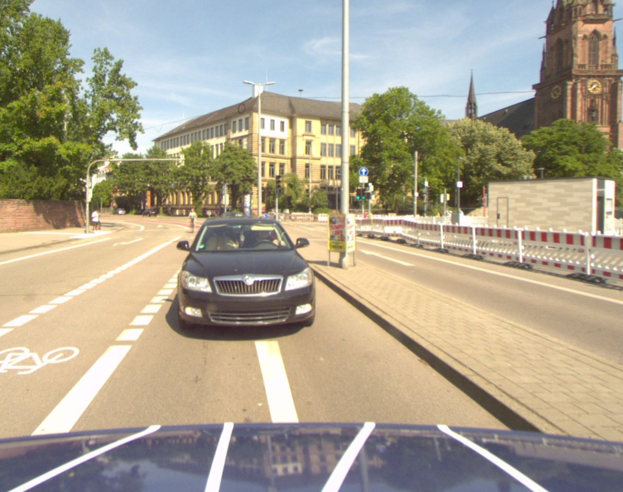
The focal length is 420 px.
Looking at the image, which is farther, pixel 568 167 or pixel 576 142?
pixel 576 142

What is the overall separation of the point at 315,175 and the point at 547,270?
231 feet

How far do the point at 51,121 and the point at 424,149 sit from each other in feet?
181

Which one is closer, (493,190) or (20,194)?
(493,190)

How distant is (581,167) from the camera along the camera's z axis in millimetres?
82286

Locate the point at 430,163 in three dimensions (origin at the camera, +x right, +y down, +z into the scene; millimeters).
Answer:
(16598, -12332, 65074)

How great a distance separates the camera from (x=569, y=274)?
11607mm

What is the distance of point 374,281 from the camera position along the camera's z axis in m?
9.10

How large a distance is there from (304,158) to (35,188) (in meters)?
57.2

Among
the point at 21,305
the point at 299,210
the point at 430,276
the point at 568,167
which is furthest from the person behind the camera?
the point at 568,167

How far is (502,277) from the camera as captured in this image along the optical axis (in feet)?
38.4

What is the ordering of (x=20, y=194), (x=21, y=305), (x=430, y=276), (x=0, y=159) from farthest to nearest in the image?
(x=0, y=159) → (x=20, y=194) → (x=430, y=276) → (x=21, y=305)

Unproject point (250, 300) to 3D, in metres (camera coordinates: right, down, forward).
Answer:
(-0.76, 0.63, 4.85)

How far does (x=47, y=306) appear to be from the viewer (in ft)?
22.5

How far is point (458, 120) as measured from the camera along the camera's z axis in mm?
72908

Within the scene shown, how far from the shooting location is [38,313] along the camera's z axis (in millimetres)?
6343

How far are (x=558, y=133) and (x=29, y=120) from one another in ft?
290

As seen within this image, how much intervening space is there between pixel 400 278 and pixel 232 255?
5515 millimetres

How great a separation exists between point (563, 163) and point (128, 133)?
77.6m

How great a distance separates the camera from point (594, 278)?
35.8ft

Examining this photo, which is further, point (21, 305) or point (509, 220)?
point (509, 220)

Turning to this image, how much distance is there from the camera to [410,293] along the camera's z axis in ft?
26.2

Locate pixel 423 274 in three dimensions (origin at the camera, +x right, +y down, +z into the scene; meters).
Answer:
(2.70, 0.68, 11.55)
